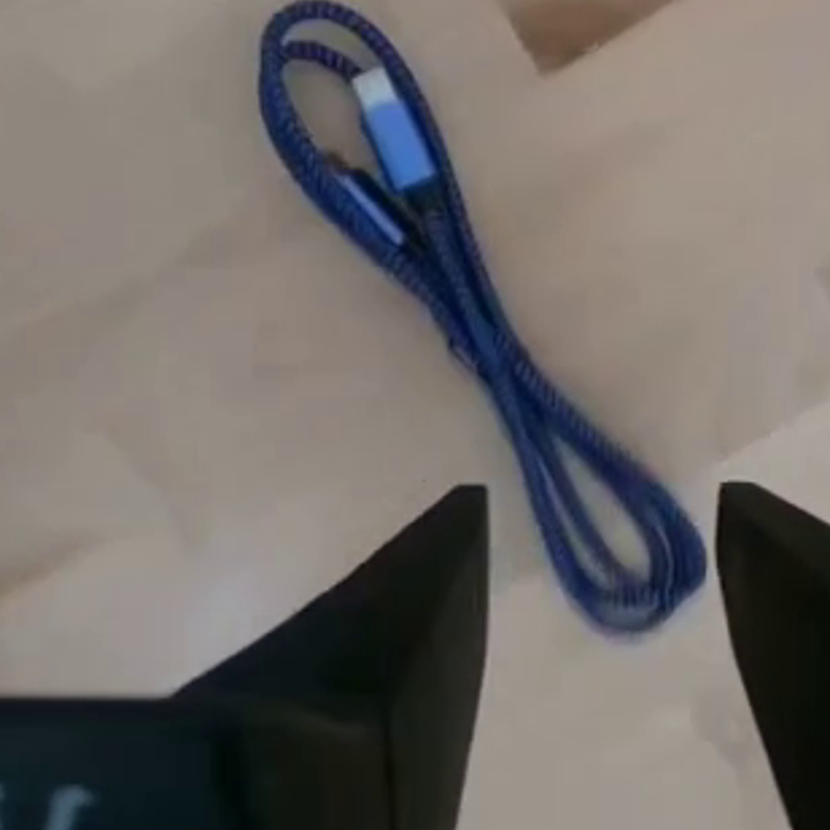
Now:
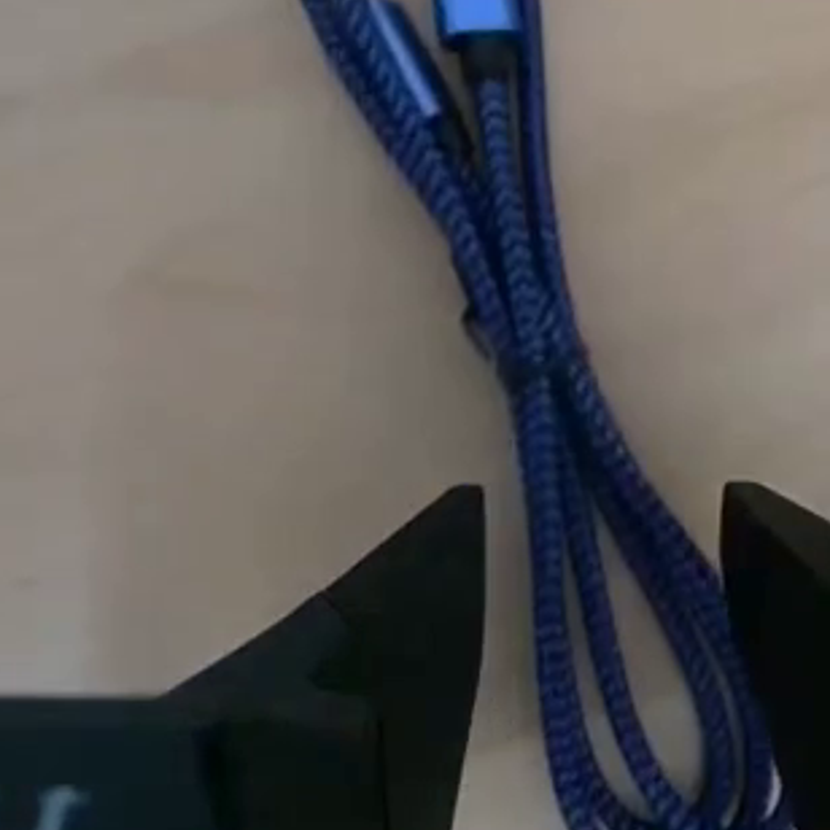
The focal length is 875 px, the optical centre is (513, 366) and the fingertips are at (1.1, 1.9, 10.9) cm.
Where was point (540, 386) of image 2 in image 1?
[503, 381]
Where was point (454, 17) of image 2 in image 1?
[397, 178]
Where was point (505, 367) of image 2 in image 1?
[481, 371]
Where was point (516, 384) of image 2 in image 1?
[489, 379]
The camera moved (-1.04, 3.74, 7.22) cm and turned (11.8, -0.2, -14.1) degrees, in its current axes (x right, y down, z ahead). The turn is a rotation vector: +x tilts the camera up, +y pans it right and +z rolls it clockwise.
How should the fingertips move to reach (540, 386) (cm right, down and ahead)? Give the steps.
In image 1: (503, 381)
Lens distortion: small
Without the rotation = (503, 381) rotated by (-11.8, 0.2, 14.1) degrees = (480, 560)
Disparity in y = 560 − 386 = 174 px
Pixels from centre = 560 − 366 = 194 px
Depth = (focal length × move down − pixels from centre × move ahead) / disparity = (875 × 3.74 − 194 × 7.22) / 174 = (3272.5 − 1400.68) / 174 = 1871.82 / 174 = 10.8 cm
Right of the camera = (x − centre x) × depth / focal length = (540 − 513) × 10.8 / 875 = 0.3 cm
Down from the camera = (y − centre y) × depth / focal length = (386 − 366) × 10.8 / 875 = 0.2 cm
From the fingertips = (right, down, depth) − fingertips = (0.3, 0.2, 10.8) − (1.1, 1.9, 10.9) = (-0.8, -1.7, -0.1) cm
Between the fingers? maybe
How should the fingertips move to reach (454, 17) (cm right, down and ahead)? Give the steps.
In image 1: (397, 178)
Lens distortion: small
Without the rotation = (397, 178) rotated by (-11.8, 0.2, 14.1) degrees = (429, 338)
Disparity in y = 338 − 17 = 321 px
Pixels from centre = 338 − 366 = -28 px
Depth = (focal length × move down − pixels from centre × move ahead) / disparity = (875 × 3.74 − (-28) × 7.22) / 321 = (3272.5 − (-202.16)) / 321 = 3474.66 / 321 = 10.8 cm
Right of the camera = (x − centre x) × depth / focal length = (454 − 513) × 10.8 / 875 = -0.7 cm
Down from the camera = (y − centre y) × depth / focal length = (17 − 366) × 10.8 / 875 = -4.3 cm
From the fingertips = (right, down, depth) − fingertips = (-0.7, -4.3, 10.8) − (1.1, 1.9, 10.9) = (-1.8, -6.2, -0.1) cm
Between the fingers? no
